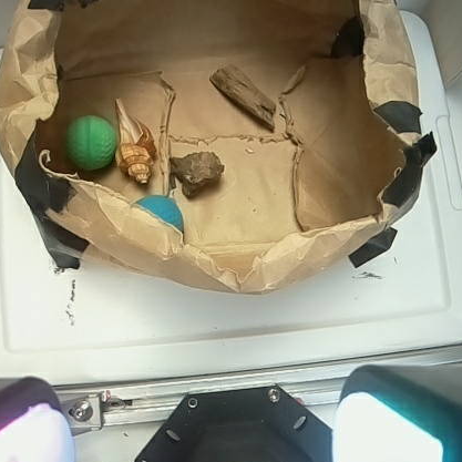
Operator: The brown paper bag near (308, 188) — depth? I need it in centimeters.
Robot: 29.4
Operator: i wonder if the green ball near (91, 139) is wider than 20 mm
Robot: Yep
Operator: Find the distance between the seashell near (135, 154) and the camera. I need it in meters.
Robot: 0.269
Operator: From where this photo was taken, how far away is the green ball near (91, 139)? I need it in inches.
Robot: 10.6
